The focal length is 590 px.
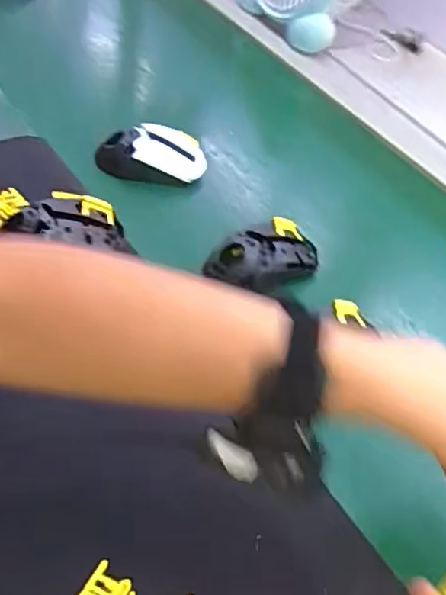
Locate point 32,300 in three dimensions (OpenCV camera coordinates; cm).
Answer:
(-8.6, 0.3, 26.5)

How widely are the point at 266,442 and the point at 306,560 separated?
15.3 centimetres

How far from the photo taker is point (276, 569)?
0.405 metres

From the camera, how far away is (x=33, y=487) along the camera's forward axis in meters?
0.420

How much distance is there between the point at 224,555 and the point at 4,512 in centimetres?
16.5

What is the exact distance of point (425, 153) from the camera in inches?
32.91

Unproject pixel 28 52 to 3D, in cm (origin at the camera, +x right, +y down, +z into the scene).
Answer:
(-34.4, -41.8, 111.2)

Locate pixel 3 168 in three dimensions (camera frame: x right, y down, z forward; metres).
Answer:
(-0.236, -0.131, 0.655)

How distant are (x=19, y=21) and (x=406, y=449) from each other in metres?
0.982

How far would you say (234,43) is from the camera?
39.94 inches

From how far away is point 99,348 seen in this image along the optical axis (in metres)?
0.277

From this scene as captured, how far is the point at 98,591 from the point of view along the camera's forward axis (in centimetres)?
33.9

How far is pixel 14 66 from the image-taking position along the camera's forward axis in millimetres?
1126

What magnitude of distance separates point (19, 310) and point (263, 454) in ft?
0.471

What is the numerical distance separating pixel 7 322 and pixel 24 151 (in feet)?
1.462

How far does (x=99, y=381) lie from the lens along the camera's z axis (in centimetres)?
28.9

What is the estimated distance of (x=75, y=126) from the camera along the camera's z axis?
1214 mm
